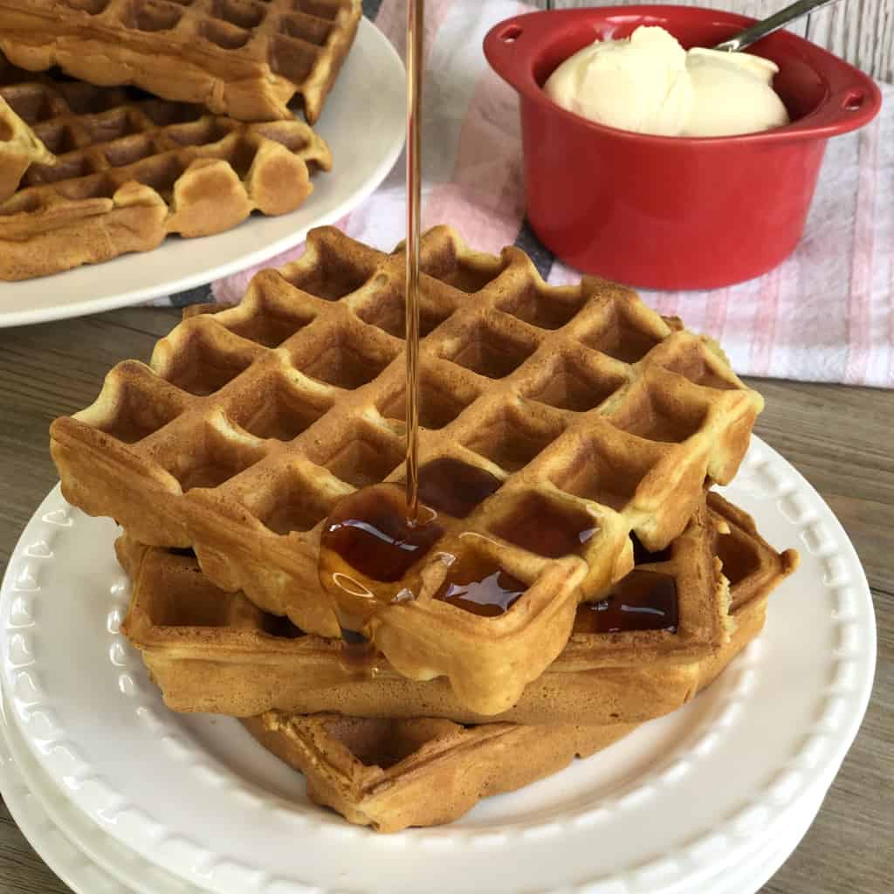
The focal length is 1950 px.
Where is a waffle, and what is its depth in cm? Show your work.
Pixel: (485, 409)
Edges: (51, 431), (738, 457)
Apparent size = sqrt((738 - 51)**2 + (457 - 431)**2) = 687 px
True size ~ 16.4 cm
Depth = focal length * true size / apparent size = 1950 * 16.4 / 687 = 46.6 cm
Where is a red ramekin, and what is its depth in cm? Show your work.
Pixel: (672, 175)
Edges: (522, 140), (817, 172)
Apparent size = sqrt((817 - 522)**2 + (172 - 140)**2) = 297 px
True size ~ 9.3 cm
Depth = focal length * true size / apparent size = 1950 * 9.3 / 297 = 61.1 cm
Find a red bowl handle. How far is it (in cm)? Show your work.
Pixel: (846, 100)
Edges: (812, 128), (869, 77)
Apparent size = sqrt((869 - 812)**2 + (128 - 77)**2) = 76 px
True size ~ 2.4 cm
Depth = focal length * true size / apparent size = 1950 * 2.4 / 76 = 61.6 cm
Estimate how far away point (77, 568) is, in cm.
49.0
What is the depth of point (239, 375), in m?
0.480
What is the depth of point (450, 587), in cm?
42.5
